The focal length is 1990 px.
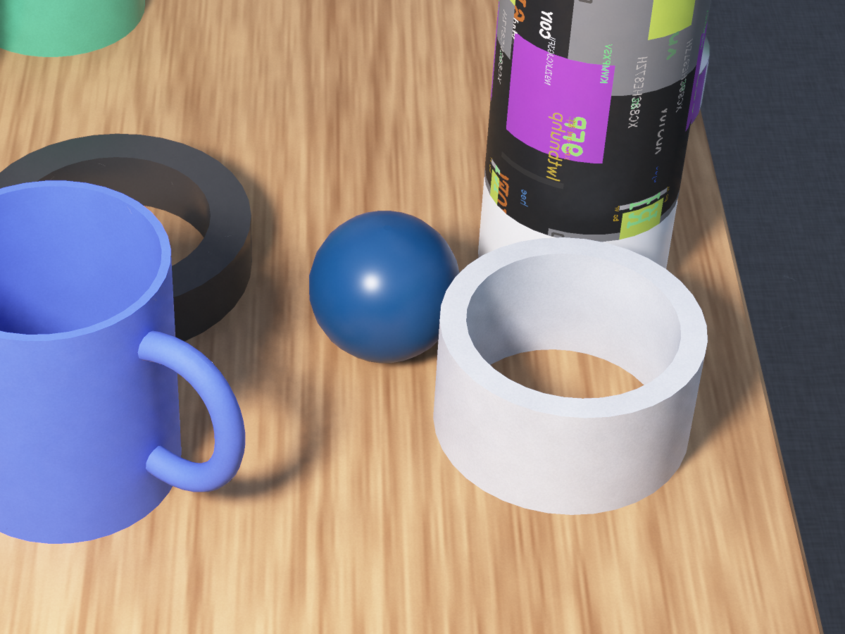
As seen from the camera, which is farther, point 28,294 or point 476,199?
point 476,199

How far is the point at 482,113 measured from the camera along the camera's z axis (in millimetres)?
874

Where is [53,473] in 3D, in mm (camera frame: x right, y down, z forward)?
(-121, 51, 656)

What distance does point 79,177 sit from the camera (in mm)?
802

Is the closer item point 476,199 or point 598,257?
point 598,257

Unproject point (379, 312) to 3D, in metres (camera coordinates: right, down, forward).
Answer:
(-0.016, -0.002, 0.716)

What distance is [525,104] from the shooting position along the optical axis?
0.721m

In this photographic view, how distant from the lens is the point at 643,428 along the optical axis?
0.679 m

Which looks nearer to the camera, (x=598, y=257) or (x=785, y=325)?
(x=598, y=257)

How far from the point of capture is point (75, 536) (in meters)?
0.678

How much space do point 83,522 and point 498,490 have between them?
144 mm

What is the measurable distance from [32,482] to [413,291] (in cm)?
15.2

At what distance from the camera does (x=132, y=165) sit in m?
0.803

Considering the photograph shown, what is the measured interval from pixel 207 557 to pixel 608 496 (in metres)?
0.141

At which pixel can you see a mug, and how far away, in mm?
(98,378), 634 mm

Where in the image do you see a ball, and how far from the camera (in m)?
(382, 285), 0.714 m

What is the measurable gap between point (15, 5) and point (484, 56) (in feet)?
0.690

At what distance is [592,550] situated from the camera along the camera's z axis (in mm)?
688

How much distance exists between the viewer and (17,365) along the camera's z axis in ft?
2.045
